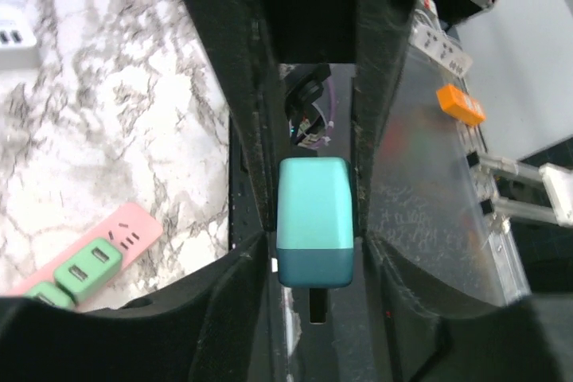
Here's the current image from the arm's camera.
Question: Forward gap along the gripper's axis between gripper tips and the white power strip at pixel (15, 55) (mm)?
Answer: 234

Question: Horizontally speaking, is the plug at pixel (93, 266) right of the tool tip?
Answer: no

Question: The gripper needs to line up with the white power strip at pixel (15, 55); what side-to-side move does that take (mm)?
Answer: left by 294

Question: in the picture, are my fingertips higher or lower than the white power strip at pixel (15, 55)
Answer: lower

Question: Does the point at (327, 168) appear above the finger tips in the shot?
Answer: yes

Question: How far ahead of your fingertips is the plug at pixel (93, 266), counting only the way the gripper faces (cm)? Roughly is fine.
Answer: 4

